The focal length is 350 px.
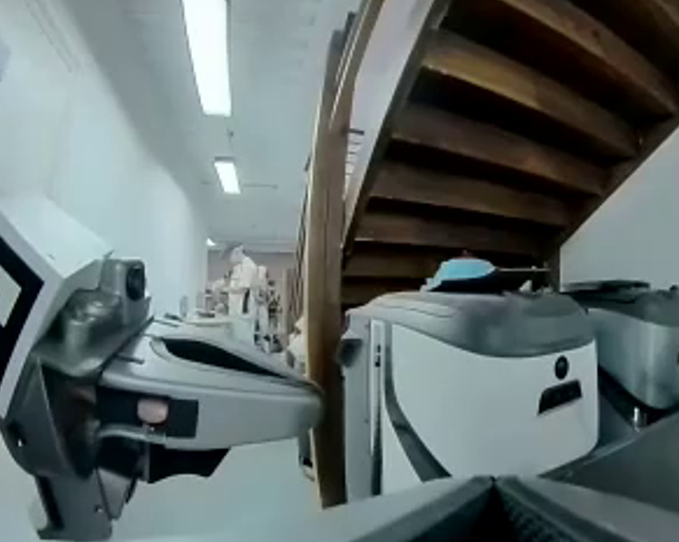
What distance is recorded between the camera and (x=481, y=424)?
0.58m

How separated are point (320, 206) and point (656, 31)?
1539 millimetres

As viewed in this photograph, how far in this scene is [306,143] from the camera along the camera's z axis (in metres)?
3.63

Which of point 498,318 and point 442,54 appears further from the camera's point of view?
point 442,54

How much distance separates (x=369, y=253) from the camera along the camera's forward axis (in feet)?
6.06

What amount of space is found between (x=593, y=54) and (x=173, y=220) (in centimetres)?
410.1

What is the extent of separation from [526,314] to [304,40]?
7.315ft

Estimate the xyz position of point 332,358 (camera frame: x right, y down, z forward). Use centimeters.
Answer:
(-4.3, 38.6, 160.1)

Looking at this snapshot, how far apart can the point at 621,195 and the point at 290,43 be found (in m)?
2.17

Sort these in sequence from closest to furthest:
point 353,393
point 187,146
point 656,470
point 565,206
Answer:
point 656,470 → point 353,393 → point 565,206 → point 187,146

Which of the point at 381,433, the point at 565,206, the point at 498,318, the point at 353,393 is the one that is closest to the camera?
the point at 498,318

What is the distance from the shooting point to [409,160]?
145.0 cm

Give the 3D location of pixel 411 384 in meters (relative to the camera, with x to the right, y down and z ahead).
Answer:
(0.140, 0.236, 0.705)

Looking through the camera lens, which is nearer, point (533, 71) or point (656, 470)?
point (656, 470)

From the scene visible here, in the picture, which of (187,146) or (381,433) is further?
(187,146)

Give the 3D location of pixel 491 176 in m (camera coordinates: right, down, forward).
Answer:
(0.667, -0.456, 1.501)

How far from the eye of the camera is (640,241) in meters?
1.25

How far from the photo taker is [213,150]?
3964 mm

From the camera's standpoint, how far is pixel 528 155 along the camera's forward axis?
1.33 m

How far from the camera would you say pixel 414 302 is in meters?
0.79

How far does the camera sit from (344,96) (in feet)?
5.04

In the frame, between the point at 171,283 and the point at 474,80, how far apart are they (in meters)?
3.77

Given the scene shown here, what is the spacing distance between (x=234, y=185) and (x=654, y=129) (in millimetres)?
4199
